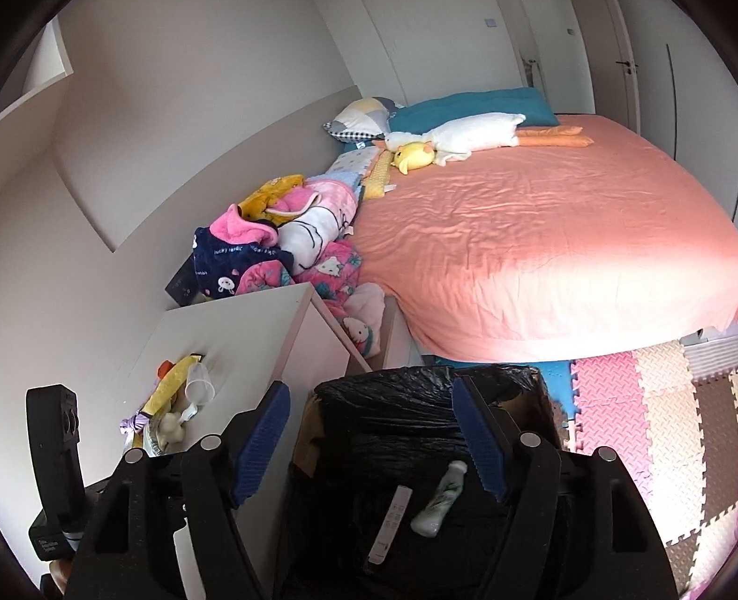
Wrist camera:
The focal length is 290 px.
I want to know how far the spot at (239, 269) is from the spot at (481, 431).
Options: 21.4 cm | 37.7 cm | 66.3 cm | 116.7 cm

66.3 cm

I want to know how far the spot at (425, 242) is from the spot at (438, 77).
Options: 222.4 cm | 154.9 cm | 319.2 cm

222.4 cm

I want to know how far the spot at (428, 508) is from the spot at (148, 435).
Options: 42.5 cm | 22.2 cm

42.5 cm

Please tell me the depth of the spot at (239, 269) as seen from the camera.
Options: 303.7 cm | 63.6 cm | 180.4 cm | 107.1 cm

63.6 cm

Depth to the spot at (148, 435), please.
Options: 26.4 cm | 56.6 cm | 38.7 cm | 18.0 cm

26.4 cm

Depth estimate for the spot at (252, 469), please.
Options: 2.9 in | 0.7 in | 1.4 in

2.9 in

